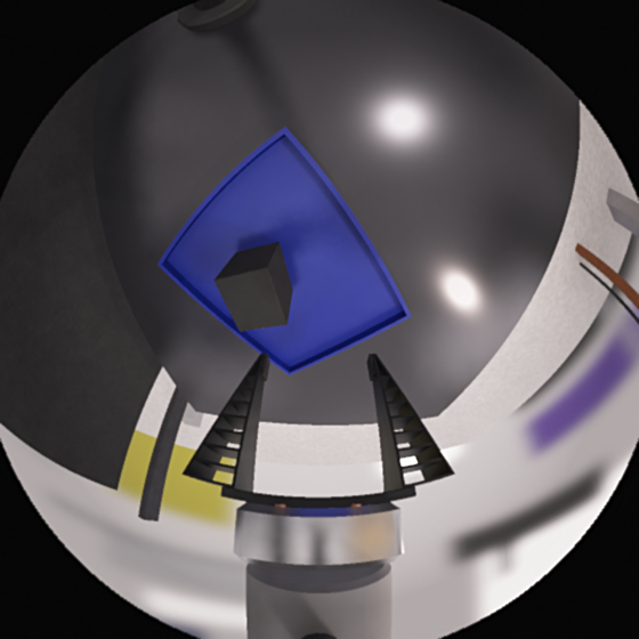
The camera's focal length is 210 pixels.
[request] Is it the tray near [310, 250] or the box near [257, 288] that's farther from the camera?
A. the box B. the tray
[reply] B
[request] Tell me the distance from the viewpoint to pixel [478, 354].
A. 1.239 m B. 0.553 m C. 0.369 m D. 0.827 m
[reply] C
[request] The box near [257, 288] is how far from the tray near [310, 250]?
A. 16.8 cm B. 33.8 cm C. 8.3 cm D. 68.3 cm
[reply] C
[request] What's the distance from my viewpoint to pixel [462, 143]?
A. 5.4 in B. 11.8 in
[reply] A
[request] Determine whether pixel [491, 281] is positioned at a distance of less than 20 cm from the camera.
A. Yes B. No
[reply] B
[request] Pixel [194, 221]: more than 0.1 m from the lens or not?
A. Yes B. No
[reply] A
